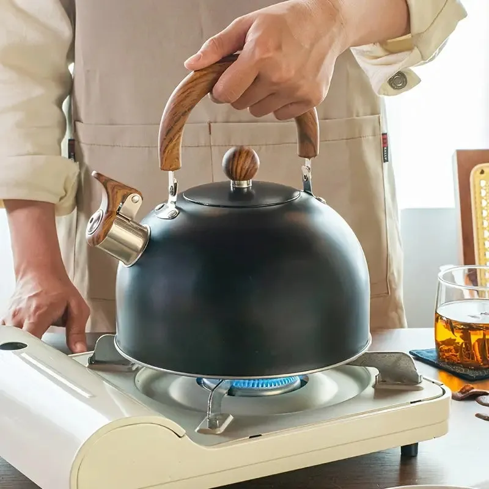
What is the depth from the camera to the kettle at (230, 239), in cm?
114.5
